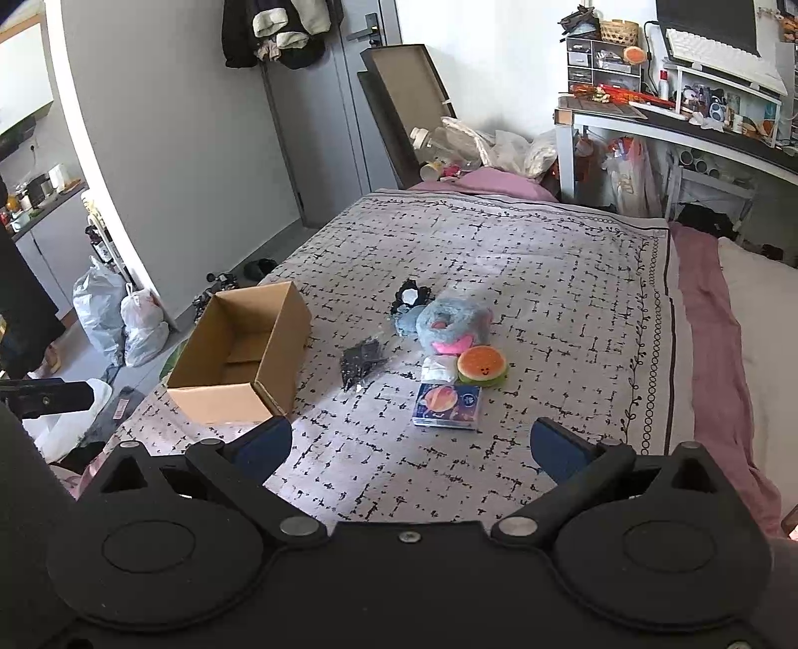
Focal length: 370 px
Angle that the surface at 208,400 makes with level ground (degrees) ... 87
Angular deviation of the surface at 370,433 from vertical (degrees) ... 90
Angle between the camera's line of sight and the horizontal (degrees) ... 41
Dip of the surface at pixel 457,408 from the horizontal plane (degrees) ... 3
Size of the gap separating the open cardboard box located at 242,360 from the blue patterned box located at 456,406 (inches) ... 6.4
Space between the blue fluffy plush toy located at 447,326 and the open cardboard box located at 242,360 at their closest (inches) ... 6.8
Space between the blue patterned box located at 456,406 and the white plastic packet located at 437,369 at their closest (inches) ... 0.5
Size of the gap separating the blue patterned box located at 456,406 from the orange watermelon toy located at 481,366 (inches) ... 0.5
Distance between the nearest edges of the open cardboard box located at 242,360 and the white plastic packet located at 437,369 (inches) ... 6.8
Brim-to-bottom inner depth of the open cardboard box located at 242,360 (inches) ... 3.5
